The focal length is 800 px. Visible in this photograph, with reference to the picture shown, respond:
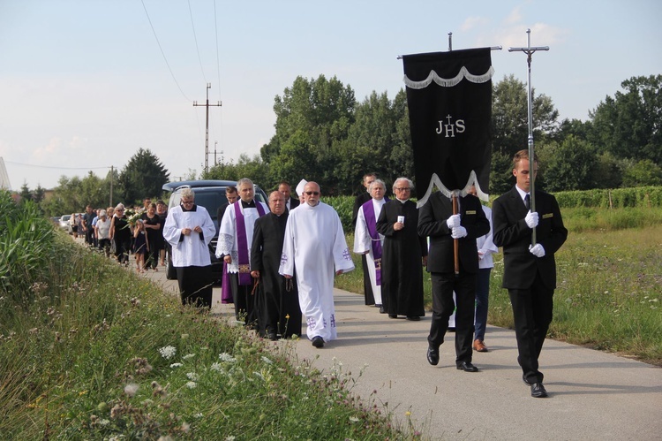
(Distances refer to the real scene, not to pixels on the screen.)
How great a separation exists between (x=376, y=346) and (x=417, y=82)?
3349mm

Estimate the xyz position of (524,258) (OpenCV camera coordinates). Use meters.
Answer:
(1.77, 0.35, 7.30)

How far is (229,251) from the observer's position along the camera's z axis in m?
11.9

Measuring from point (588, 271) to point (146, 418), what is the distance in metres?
12.6

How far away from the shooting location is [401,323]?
465 inches

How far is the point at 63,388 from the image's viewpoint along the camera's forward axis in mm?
6152

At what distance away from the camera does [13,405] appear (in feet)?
18.0

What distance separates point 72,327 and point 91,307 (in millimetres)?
1110

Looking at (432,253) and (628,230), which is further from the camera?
(628,230)

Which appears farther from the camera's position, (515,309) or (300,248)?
(300,248)

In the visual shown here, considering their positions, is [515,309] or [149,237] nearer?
[515,309]

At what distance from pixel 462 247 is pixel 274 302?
347cm

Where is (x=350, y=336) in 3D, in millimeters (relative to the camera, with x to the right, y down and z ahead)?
(269, 1567, 10852)

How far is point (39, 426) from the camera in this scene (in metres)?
4.89

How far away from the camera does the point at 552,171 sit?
65.8 metres

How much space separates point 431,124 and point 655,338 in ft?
11.5

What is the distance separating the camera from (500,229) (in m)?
7.47

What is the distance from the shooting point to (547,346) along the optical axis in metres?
9.47

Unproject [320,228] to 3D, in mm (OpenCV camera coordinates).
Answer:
(-133, 104, 10477)

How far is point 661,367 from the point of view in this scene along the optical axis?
8125 millimetres

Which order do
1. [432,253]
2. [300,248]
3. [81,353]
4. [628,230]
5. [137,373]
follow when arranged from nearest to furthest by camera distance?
[137,373] < [81,353] < [432,253] < [300,248] < [628,230]

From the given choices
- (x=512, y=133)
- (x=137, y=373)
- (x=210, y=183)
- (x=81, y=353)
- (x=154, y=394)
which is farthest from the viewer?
(x=512, y=133)

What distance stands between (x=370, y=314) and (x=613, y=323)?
4.33 metres
